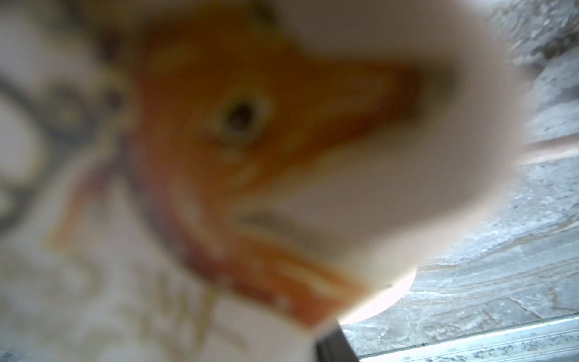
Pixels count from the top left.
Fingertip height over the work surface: 47 mm
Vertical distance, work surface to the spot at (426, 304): 0 mm
